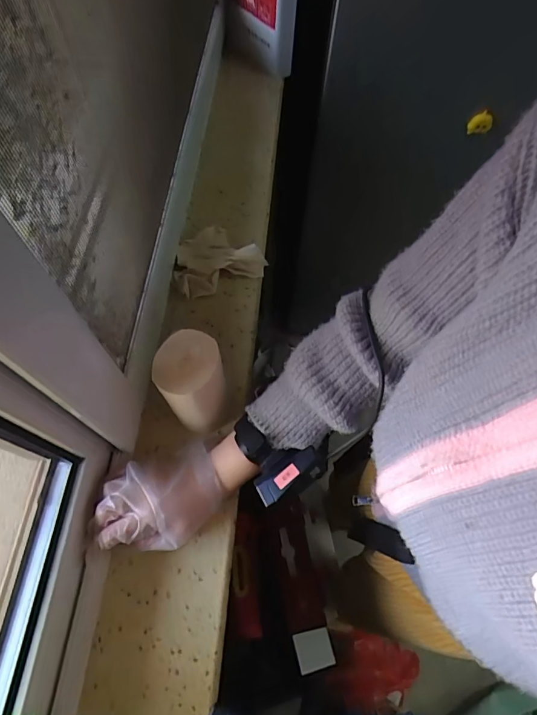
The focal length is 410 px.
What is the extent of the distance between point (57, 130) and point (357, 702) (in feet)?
4.31

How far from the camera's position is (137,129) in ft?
3.03

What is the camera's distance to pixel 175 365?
0.37 m

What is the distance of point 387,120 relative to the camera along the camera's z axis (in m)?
1.02

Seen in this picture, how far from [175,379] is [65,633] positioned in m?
0.24

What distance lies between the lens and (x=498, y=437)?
25.1 centimetres

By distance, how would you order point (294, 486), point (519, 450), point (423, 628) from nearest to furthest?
1. point (519, 450)
2. point (294, 486)
3. point (423, 628)

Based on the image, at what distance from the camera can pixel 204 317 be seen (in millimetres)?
558

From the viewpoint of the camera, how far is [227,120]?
2.815 ft

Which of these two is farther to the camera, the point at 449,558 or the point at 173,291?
the point at 173,291

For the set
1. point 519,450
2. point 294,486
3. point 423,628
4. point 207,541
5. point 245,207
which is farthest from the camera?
point 245,207

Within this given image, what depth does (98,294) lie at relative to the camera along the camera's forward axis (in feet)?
1.13

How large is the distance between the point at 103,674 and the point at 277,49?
1.01 m

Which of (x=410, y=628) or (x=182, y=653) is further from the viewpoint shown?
(x=410, y=628)

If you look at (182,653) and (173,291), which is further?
(173,291)

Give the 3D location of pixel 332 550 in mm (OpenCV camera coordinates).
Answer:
(175, 530, 1140)

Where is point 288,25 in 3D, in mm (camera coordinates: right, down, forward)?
(36, -618, 771)

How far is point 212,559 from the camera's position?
0.44 m

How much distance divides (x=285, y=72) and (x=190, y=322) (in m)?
0.63

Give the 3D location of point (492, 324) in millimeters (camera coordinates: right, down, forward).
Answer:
(139, -20, 258)

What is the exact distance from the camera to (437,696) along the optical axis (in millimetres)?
1145

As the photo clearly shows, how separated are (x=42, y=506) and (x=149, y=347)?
1.168ft

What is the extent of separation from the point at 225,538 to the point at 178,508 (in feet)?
0.24
